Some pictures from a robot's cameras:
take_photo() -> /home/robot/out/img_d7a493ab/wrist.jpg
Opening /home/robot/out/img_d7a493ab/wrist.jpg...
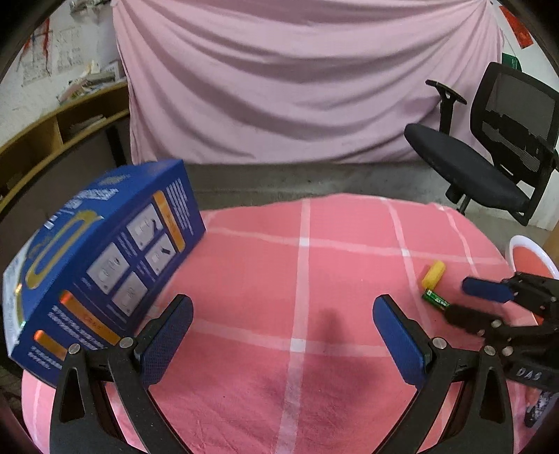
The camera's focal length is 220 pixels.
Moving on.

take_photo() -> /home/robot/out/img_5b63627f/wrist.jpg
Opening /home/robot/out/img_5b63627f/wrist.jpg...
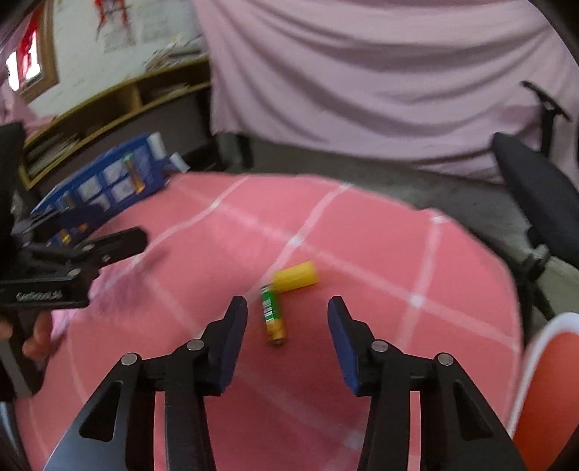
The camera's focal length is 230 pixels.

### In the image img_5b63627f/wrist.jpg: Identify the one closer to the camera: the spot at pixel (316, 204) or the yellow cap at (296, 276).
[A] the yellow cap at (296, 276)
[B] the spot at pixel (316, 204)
A

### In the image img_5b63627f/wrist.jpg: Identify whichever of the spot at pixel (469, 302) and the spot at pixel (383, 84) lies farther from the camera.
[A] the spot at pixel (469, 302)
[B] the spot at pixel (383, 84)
B

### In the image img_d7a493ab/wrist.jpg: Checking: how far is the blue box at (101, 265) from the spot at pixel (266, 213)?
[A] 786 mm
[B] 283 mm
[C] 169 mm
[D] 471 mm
C

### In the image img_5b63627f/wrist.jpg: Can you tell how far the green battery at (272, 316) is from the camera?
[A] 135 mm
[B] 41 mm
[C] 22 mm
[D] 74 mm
A

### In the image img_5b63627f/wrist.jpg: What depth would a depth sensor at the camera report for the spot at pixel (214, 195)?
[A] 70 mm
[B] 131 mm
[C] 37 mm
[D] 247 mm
D

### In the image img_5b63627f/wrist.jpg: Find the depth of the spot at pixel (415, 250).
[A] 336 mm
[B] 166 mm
B

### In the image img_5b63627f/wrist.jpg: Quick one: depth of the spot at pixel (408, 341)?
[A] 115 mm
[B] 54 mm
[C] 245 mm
A

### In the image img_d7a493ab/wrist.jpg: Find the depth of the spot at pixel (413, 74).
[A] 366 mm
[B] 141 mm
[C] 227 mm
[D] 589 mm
D

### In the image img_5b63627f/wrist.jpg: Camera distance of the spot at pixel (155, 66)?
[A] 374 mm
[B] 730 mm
B

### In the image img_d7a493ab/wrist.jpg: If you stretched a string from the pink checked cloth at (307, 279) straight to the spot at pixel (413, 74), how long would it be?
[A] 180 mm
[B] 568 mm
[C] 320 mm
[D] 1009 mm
D

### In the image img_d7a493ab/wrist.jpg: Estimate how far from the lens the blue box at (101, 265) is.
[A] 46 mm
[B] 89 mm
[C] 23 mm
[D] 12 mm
B

